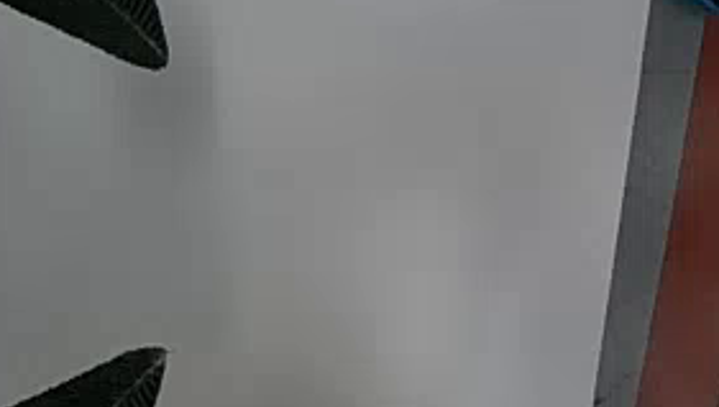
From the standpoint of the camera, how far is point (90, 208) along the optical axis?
23.5 cm

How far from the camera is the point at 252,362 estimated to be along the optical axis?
29.5 cm

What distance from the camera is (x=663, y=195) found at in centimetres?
193.1

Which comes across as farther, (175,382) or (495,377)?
(495,377)

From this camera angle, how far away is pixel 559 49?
1.108ft

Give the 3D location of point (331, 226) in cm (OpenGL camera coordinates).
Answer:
(-1.4, -1.2, -29.4)

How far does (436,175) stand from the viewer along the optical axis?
1.049 ft

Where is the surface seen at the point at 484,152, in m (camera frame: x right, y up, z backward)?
(0.076, 0.031, -0.333)

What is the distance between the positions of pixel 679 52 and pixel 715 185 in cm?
66.2

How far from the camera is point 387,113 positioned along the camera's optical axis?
0.957 ft

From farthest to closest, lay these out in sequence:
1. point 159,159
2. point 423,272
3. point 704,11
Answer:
point 704,11, point 423,272, point 159,159

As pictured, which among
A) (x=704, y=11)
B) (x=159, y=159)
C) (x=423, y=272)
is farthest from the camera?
(x=704, y=11)

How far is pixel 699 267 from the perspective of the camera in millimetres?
2225

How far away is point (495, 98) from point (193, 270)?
0.193 metres

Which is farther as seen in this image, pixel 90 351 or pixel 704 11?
pixel 704 11

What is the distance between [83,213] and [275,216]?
0.084m

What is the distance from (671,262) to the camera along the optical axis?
209.0 centimetres

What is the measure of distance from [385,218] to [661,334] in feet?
7.584

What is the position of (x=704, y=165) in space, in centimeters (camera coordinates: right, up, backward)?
(131.6, 14.7, -203.7)

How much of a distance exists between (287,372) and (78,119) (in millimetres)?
169

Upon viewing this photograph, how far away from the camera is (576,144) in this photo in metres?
0.371

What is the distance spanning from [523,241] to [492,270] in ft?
0.098

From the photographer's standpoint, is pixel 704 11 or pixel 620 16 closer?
pixel 620 16
